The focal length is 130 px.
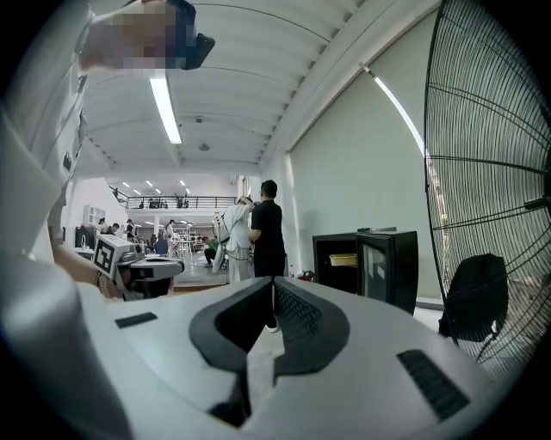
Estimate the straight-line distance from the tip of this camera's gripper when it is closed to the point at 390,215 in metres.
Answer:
1.156

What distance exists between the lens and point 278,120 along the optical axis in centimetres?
190.1

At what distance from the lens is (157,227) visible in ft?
17.830

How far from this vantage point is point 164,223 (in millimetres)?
5862

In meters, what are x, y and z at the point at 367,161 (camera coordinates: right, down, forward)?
(0.827, -0.498, 0.971)

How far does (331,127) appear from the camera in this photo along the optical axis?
1294 mm

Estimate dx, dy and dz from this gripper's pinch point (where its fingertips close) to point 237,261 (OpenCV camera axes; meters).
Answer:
(-0.502, 0.557, 1.549)

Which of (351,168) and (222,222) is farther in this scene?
(222,222)

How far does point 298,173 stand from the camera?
6.667 ft

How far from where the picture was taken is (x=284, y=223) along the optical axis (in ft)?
6.686

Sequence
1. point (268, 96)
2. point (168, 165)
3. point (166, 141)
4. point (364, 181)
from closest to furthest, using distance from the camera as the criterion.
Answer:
point (364, 181), point (268, 96), point (166, 141), point (168, 165)

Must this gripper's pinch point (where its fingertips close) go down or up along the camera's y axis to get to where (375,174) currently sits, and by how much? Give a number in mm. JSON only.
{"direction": "up", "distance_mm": 413}

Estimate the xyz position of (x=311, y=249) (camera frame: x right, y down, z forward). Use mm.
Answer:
(513, 472, 1773)

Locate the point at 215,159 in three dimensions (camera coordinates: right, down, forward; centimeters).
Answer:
(-140.1, -135.0, 276.9)

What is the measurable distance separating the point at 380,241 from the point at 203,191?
663.0 cm

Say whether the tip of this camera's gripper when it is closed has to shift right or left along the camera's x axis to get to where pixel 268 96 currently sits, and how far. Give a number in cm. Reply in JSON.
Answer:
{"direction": "left", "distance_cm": 8.9}

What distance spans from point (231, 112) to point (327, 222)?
2.107 meters

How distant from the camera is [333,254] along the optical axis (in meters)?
0.737

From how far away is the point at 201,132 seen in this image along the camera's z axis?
6.164 ft

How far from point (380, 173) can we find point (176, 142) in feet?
8.561

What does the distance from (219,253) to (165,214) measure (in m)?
5.960

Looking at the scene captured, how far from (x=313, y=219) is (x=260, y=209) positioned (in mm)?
808

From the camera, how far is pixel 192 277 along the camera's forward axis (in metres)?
2.489

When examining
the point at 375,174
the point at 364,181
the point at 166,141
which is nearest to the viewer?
the point at 375,174

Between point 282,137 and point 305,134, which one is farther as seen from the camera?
point 282,137

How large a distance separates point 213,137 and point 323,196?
2194mm
